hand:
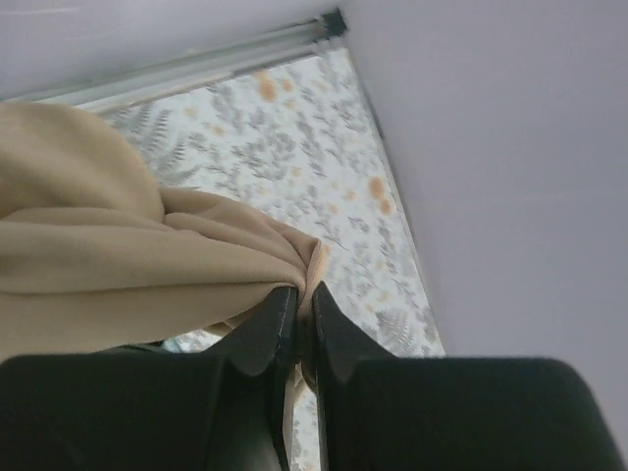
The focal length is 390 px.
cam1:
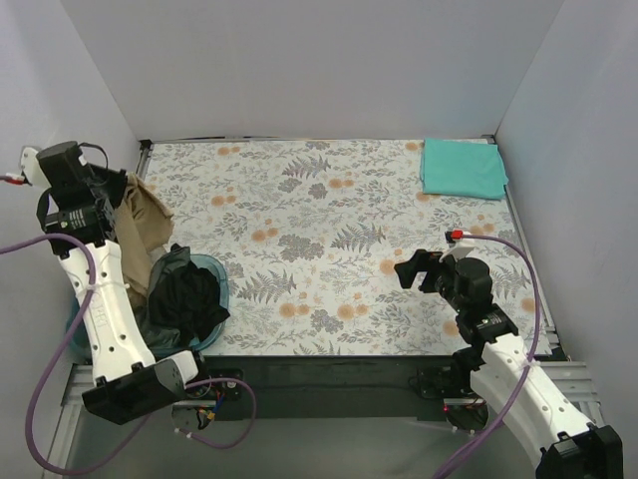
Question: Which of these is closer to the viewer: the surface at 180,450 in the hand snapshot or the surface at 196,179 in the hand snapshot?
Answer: The surface at 180,450 in the hand snapshot.

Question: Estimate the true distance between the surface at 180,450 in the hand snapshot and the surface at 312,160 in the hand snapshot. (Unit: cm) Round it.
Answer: 57 cm.

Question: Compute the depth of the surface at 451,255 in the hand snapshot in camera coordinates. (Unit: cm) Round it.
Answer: 72 cm.

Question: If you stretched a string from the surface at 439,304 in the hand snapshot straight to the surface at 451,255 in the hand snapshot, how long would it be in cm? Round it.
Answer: 13 cm.

